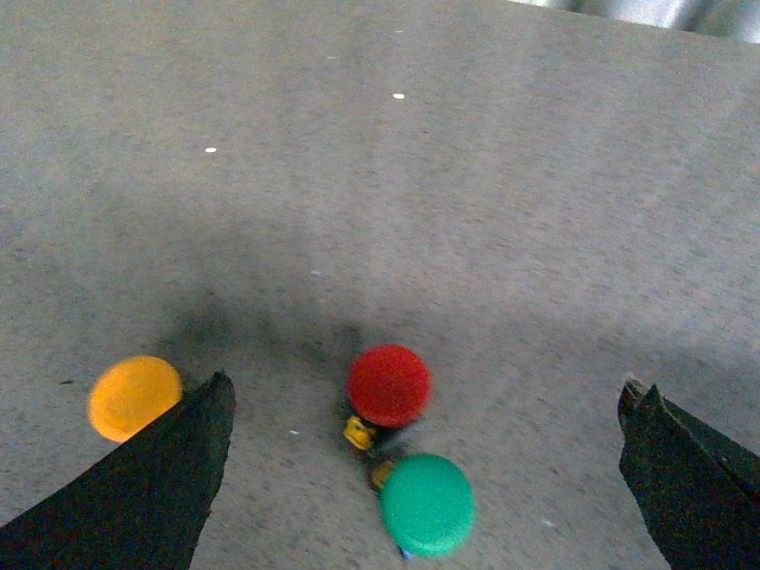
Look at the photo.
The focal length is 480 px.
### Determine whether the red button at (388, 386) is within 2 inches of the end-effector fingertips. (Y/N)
N

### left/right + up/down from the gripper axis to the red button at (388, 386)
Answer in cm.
To line the gripper up with the red button at (388, 386) in its own frame, it should move 0.5 centimeters to the left and 6.9 centimeters down.

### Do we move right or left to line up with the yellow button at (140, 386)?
Pretty sure it's left.

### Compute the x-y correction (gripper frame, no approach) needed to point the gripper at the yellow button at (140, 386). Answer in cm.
The gripper should go 11.7 centimeters to the left and 7.5 centimeters down.

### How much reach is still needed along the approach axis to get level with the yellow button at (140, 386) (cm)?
Approx. 8.7 centimeters.

